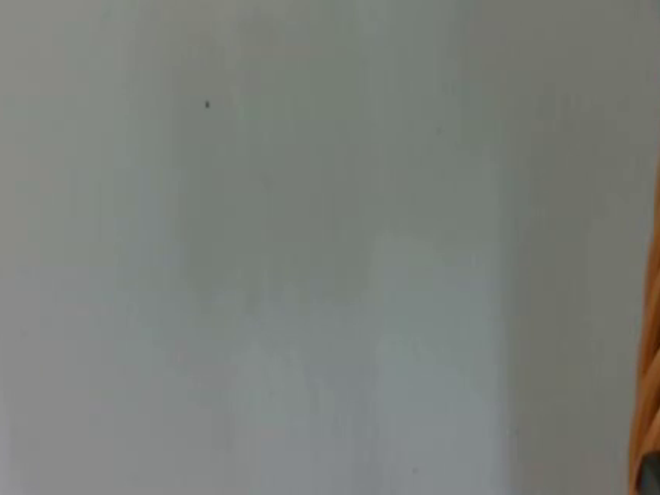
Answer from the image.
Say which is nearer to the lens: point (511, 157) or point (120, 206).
Point (120, 206).
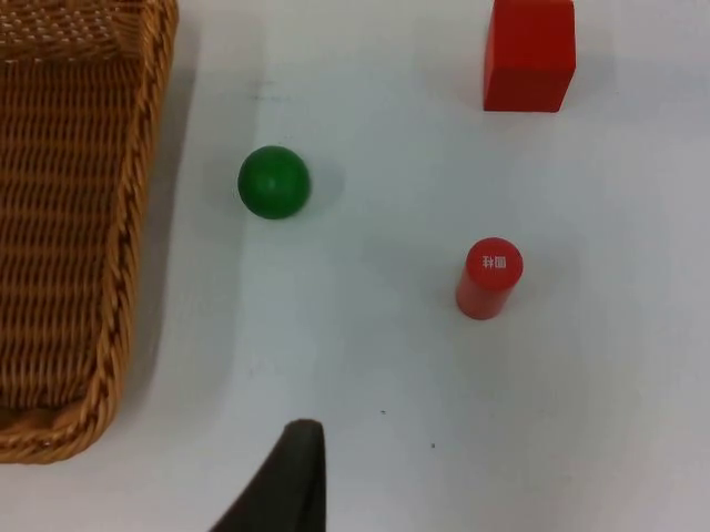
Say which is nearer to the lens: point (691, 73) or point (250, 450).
Point (250, 450).
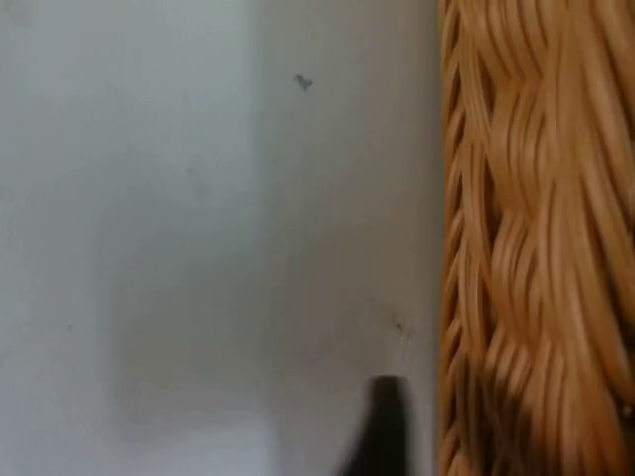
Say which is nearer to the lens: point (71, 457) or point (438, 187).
Point (71, 457).
